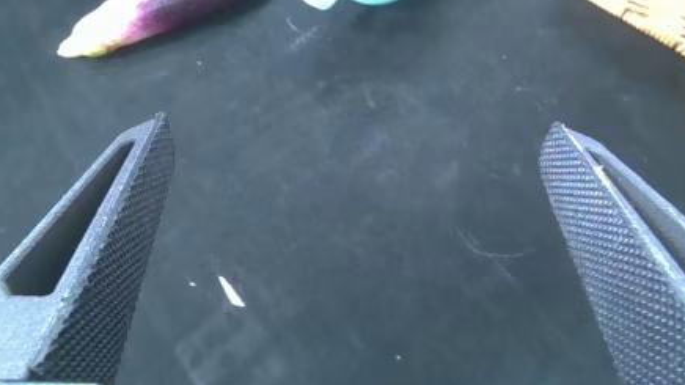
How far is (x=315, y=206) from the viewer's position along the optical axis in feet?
0.939

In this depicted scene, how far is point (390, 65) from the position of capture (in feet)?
1.018

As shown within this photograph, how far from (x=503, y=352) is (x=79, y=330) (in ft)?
0.670

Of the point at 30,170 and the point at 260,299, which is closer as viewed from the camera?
the point at 260,299

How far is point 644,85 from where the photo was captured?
0.273 metres

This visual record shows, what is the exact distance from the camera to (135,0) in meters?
0.335

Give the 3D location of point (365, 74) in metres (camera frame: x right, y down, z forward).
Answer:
(0.014, -0.073, 0.312)

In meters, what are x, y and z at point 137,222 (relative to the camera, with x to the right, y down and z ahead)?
(-0.044, 0.006, 0.108)

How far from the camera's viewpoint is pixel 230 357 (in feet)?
0.868

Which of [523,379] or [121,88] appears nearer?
[523,379]

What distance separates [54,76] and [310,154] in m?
0.222

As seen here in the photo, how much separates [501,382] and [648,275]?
0.533 ft

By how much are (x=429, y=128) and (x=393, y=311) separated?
0.103 metres

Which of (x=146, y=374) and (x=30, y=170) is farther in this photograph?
(x=30, y=170)

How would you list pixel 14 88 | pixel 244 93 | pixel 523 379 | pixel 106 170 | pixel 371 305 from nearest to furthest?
pixel 106 170, pixel 523 379, pixel 371 305, pixel 244 93, pixel 14 88

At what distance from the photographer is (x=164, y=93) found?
1.117ft

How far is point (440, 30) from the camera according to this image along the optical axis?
31.1 cm

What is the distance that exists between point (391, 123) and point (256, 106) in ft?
0.287

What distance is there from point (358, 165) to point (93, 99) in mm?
204

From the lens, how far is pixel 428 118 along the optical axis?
292 mm

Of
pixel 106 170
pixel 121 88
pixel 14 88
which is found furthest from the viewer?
pixel 14 88

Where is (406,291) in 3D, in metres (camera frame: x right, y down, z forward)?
(0.031, 0.049, 0.260)

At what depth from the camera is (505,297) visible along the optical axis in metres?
0.250
